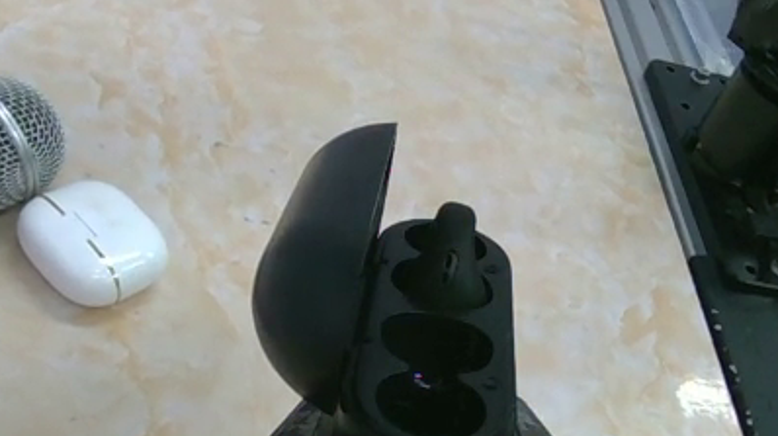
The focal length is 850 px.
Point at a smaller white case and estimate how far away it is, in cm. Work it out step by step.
Location: (92, 241)
Edge pixels: (51, 191), (133, 294)
Size in the image = √((133 − 51)² + (294 − 191)²) = 132 px
True size ≈ 5.1 cm
Distance from the camera = focal length × true size ÷ size in the image = 850 × 5.1 ÷ 132 = 32.8 cm
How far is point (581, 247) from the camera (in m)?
0.430
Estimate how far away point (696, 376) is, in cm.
39.4
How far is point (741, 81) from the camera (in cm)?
45.9
